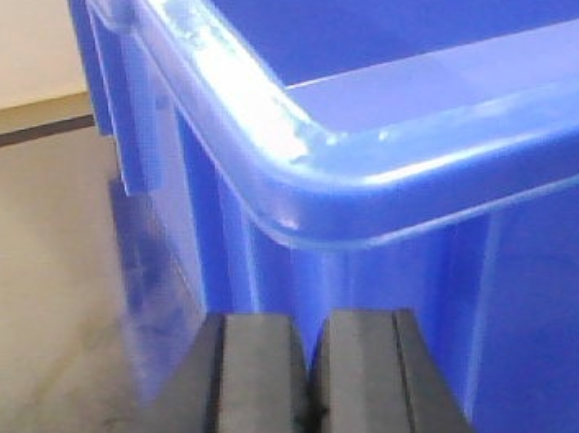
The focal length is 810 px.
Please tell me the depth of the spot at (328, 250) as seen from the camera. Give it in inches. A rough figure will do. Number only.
6

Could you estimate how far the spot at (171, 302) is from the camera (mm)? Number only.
369

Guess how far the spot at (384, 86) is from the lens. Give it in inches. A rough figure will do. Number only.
20

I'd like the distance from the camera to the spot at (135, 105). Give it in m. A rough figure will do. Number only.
0.35

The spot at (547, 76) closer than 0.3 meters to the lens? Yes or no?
no

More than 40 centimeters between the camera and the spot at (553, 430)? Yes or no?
no

